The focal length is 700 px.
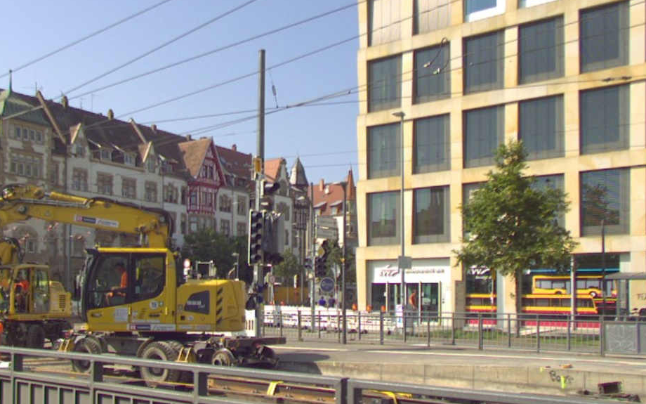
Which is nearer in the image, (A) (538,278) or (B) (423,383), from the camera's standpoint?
(B) (423,383)

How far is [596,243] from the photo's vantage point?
33863 mm

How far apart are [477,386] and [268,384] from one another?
4.13 meters

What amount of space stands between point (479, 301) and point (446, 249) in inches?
122

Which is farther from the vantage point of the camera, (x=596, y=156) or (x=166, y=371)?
(x=596, y=156)

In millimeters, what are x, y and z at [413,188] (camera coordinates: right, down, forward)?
(4749, -629, 39000)

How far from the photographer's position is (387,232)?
40.1 metres

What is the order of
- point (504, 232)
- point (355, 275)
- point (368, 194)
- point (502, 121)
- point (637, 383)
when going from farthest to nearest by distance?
point (355, 275)
point (368, 194)
point (502, 121)
point (504, 232)
point (637, 383)

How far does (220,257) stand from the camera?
7823 cm

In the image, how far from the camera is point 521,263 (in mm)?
29063

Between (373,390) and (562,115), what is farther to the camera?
(562,115)

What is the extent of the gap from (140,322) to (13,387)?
618cm

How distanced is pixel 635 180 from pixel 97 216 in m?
25.6

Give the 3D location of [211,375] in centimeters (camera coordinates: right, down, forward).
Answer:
(-235, 356, 1441)

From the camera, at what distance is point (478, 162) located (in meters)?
37.6

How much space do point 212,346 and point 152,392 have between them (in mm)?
2740

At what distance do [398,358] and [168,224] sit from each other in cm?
627

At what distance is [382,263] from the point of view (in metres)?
39.9

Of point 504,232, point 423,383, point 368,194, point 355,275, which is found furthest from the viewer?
point 355,275

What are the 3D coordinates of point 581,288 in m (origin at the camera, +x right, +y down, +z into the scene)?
(11.78, 3.99, 34.27)

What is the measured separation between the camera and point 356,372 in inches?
585

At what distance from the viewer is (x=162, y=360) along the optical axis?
47.2ft

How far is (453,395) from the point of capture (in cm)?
1231
